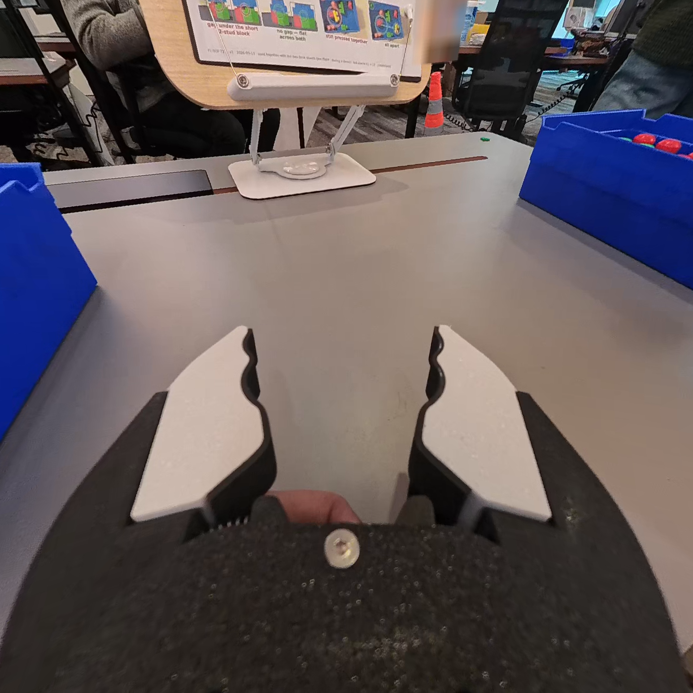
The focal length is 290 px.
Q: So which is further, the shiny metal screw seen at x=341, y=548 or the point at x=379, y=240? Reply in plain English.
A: In this photo, of the shiny metal screw seen at x=341, y=548 and the point at x=379, y=240, the more distant one is the point at x=379, y=240.
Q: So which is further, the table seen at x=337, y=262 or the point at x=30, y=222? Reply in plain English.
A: In this photo, of the table seen at x=337, y=262 and the point at x=30, y=222, the more distant one is the table seen at x=337, y=262.
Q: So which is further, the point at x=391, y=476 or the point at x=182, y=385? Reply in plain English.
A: In this photo, of the point at x=391, y=476 and the point at x=182, y=385, the more distant one is the point at x=391, y=476.
